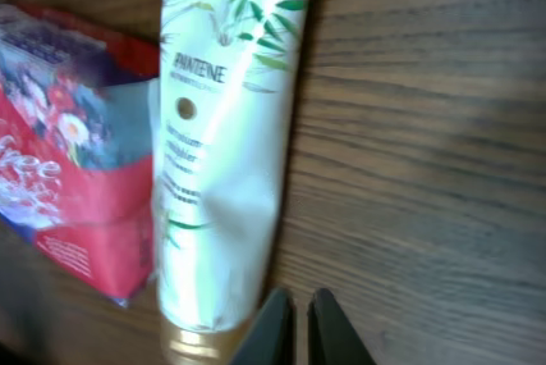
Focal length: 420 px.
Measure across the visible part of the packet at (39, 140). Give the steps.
Actual size ≈ 12.0 cm
Opposite edges: (36, 246), (43, 9)
Size in pixels = √((43 - 36)² + (246 - 9)²) = 237 px
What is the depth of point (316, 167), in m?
0.179
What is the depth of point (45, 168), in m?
0.179
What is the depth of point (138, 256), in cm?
20.2
